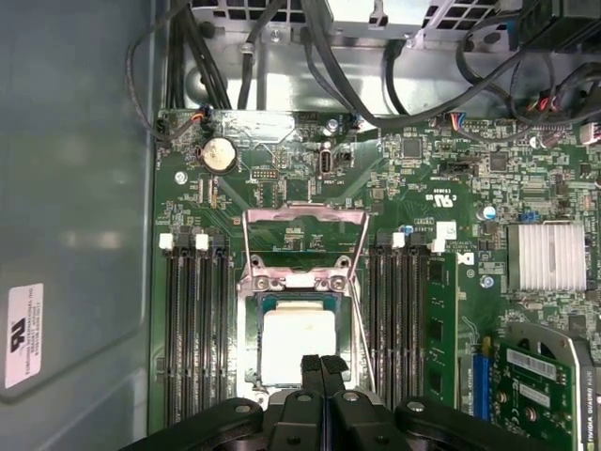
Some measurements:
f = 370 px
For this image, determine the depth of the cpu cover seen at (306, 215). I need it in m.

0.234

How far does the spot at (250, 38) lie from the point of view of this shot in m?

0.250

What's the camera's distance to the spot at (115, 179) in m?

0.181

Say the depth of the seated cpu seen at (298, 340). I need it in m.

0.223

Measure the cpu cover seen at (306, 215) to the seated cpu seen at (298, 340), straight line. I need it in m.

0.076

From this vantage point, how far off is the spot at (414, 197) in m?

0.239

